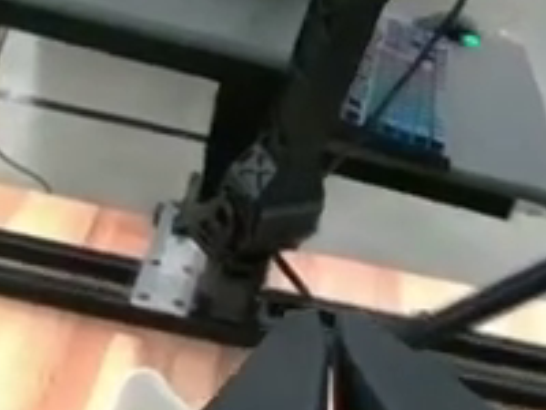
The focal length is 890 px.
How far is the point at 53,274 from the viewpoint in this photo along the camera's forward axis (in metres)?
0.77

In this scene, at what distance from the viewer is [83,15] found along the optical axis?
99.4cm

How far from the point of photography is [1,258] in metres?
0.78

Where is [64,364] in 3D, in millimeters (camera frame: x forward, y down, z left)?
(694, 126, 165)

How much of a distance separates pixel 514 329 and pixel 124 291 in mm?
379

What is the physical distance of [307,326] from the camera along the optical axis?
0.10 metres

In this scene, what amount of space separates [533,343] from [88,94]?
8.353 ft

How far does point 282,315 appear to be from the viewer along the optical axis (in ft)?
2.55

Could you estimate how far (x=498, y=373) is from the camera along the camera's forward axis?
31.01 inches

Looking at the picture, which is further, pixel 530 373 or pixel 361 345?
pixel 530 373

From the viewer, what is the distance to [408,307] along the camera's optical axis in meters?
0.86

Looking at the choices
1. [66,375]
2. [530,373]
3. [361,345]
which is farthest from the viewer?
[530,373]

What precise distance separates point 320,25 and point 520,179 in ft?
1.62

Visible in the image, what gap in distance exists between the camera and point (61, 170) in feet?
8.73

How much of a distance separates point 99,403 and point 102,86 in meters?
2.68

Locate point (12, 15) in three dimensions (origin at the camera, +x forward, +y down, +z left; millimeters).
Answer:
(1014, -220, 303)

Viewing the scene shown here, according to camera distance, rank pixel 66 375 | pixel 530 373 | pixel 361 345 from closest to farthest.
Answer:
pixel 361 345, pixel 66 375, pixel 530 373

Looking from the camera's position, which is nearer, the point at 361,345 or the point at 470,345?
the point at 361,345

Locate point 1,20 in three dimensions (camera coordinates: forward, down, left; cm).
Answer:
(103.4, -21.8, 32.2)

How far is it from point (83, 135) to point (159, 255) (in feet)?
7.11

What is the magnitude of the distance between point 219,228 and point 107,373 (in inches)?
5.70

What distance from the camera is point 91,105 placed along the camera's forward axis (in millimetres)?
3080

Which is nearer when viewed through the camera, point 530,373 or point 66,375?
point 66,375
